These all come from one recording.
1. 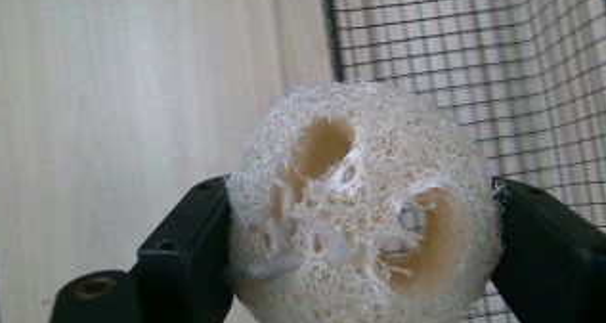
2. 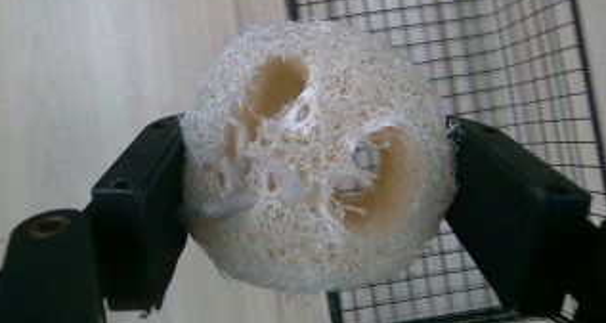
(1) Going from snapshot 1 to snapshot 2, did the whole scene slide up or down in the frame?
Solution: up
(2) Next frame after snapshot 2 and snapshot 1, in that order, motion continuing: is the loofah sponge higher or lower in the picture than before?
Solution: lower
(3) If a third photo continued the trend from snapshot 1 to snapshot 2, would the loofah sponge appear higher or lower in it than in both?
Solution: higher
